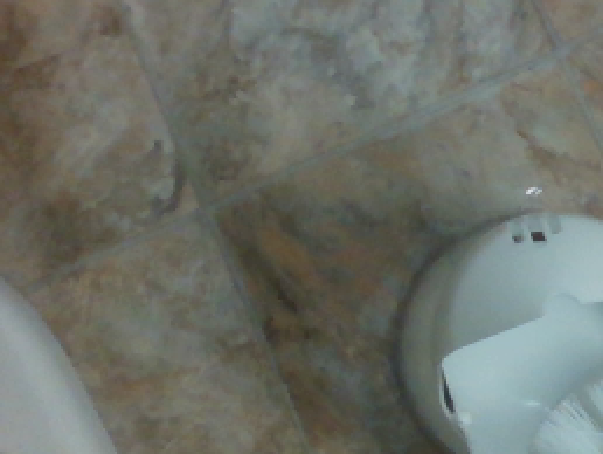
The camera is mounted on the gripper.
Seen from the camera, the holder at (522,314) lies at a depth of 520 mm.
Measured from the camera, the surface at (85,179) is 732 mm away.
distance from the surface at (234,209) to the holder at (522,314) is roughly 235 mm
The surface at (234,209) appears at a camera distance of 721 mm.
